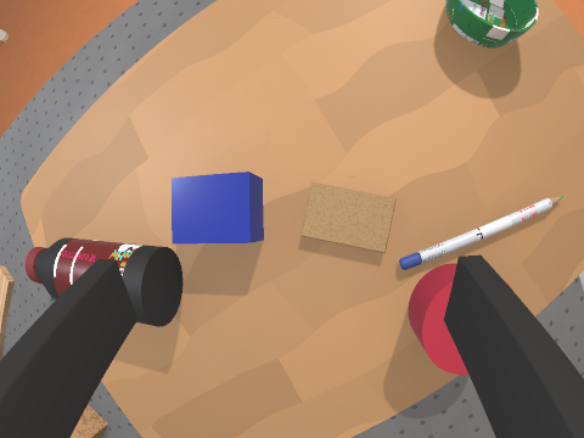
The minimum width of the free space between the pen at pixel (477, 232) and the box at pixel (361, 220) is 10 millimeters.
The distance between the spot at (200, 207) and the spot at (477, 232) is 167 millimeters.
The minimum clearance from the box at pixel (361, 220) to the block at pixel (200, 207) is 25 millimeters.
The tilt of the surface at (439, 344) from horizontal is 0 deg.
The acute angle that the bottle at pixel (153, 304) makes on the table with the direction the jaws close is 3 deg.
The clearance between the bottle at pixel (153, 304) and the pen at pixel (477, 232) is 143 millimeters.
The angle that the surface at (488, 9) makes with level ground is 0 deg.
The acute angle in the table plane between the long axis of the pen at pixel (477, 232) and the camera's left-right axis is 20 deg.
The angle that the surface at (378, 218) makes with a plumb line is 90 deg.
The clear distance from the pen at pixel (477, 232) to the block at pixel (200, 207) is 85 millimeters.
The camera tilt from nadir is 10 deg.
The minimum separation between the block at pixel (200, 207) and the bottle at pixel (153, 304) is 9 millimeters.
